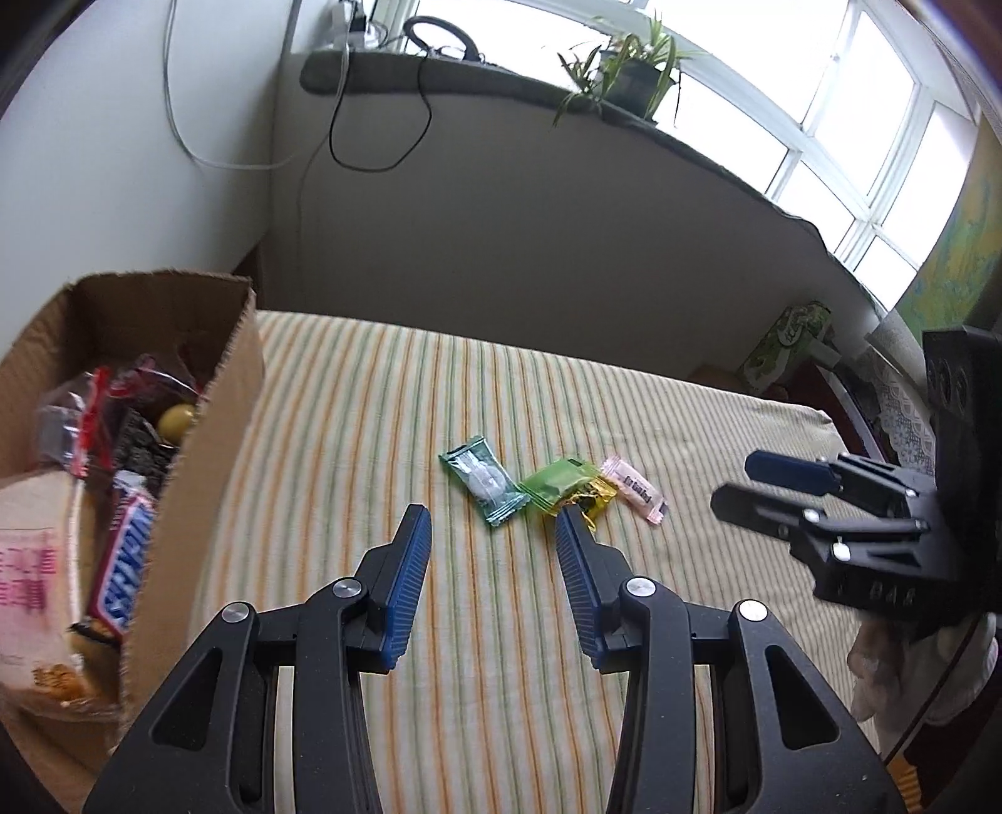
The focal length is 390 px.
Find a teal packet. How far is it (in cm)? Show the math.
Position in the image: (499, 498)
Endpoints: (460, 446), (512, 514)
Size in the image = sqrt((512 - 460)^2 + (514 - 446)^2) = 86 px
Physical size ≈ 4.4 cm
Depth = focal length * physical size / size in the image = 390 * 4.4 / 86 = 20.0 cm
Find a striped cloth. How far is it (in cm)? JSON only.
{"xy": [492, 713], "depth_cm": 12.2}
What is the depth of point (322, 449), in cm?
17.9
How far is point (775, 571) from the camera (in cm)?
20.5
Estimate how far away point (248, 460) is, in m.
0.162
